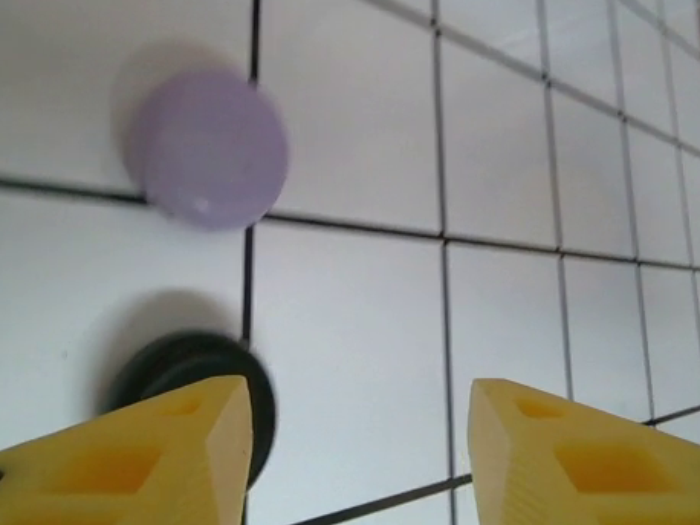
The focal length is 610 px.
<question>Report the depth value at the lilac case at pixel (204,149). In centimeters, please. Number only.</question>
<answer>17</answer>
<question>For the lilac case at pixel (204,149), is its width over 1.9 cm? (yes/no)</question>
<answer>yes</answer>
